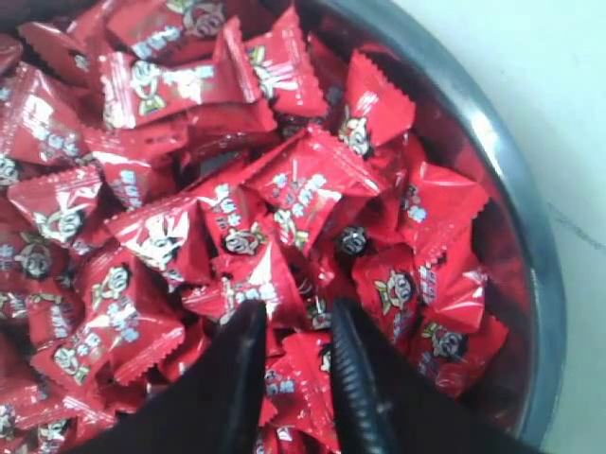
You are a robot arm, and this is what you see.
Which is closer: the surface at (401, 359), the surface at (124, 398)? surface at (401, 359)
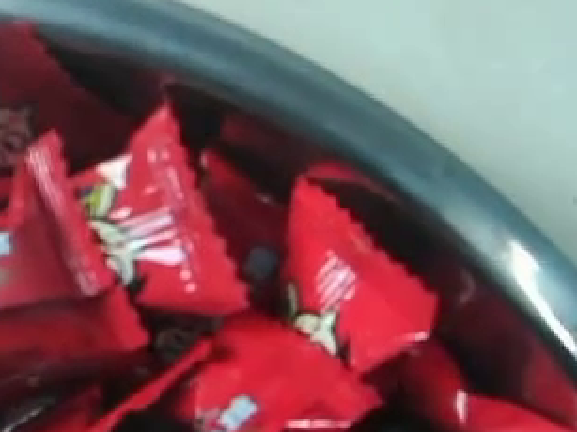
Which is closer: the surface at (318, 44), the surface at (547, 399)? surface at (547, 399)
